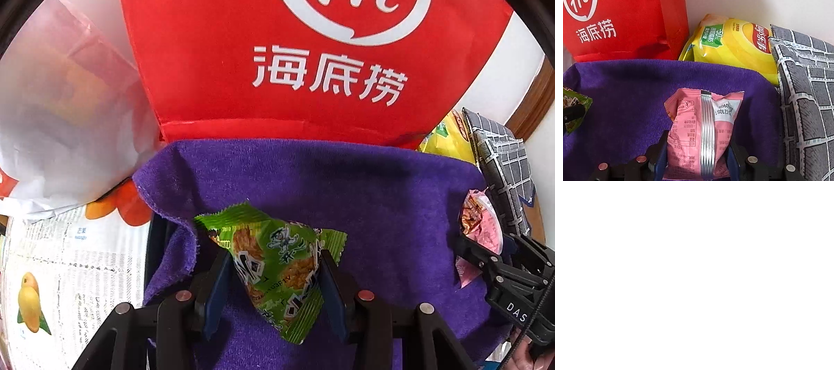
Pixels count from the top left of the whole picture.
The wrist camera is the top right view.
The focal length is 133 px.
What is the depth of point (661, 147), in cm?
8.4
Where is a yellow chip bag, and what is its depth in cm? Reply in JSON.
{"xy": [737, 46], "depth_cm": 15.6}
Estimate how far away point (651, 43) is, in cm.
13.7
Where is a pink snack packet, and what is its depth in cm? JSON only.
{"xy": [700, 134], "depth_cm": 8.8}
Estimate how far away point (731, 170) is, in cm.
7.5
